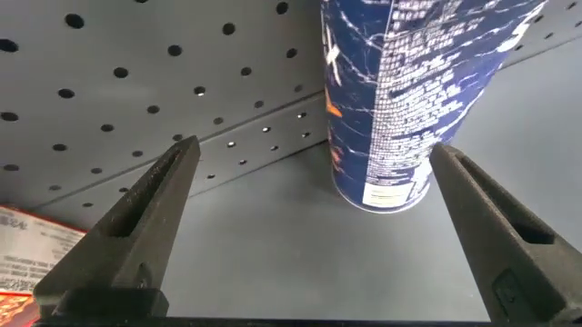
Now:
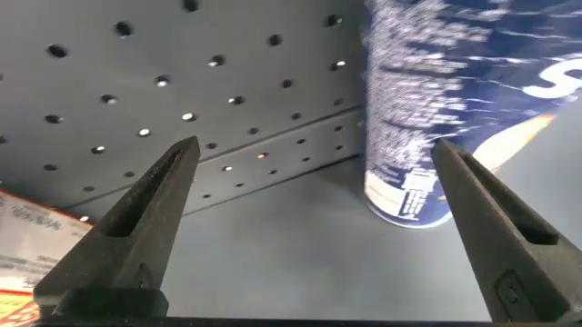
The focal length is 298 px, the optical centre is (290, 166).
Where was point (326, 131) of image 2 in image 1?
[291, 118]
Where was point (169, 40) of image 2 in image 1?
[125, 31]
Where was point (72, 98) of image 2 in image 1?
[30, 93]
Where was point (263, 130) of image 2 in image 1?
[227, 119]
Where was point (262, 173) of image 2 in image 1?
[232, 164]
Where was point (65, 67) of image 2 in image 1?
[20, 61]
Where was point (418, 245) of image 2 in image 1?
[384, 221]
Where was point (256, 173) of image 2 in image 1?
[227, 164]
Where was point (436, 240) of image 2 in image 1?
[400, 215]
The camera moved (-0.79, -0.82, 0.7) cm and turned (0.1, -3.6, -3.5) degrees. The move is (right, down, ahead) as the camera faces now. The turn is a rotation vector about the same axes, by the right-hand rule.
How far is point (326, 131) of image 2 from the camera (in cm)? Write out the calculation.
Match in image 1: (291, 118)
Lens distortion: small
With the camera's turn undone = (291, 118) rotated by (-0.1, 3.6, 3.5) degrees = (313, 119)
Disparity in x = 313 − 326 = -13 px
Pixels from centre = 313 − 290 = 23 px
Depth = (focal length × move right − pixels from centre × move ahead) / disparity = (298 × (-0.79) − 23 × 0.7) / (-13) = (-235.42 − 16.1) / (-13) = -251.52 / (-13) = 19.3 cm
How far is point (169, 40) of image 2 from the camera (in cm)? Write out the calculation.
Match in image 1: (125, 31)
Lens distortion: small
With the camera's turn undone = (125, 31) rotated by (-0.1, 3.6, 3.5) degrees = (157, 27)
Disparity in y = 27 − 40 = -13 px
Pixels from centre = 27 − 166 = -139 px
Depth = (focal length × move down − pixels from centre × move ahead) / disparity = (298 × (-0.82) − (-139) × 0.7) / (-13) = (-244.36 − (-97.3)) / (-13) = -147.06 / (-13) = 11.3 cm
